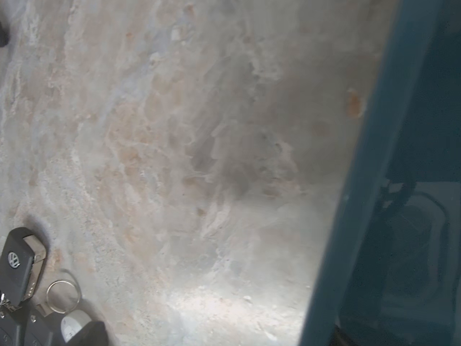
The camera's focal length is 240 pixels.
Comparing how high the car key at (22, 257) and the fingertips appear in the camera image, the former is higher.
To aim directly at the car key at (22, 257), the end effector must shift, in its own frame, down.
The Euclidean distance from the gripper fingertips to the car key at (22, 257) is 176mm.
